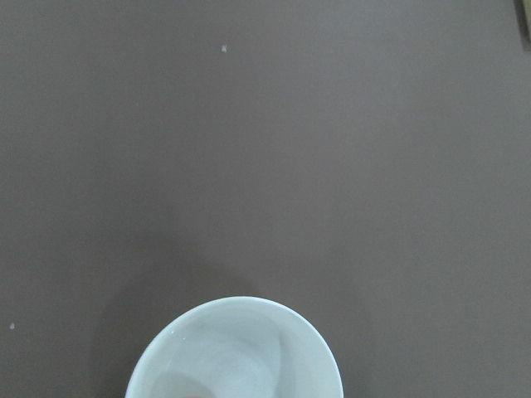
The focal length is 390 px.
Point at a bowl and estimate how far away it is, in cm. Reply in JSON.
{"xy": [235, 347], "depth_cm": 24.9}
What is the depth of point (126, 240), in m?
0.26
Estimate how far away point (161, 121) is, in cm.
27.3
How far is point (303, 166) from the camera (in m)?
0.29
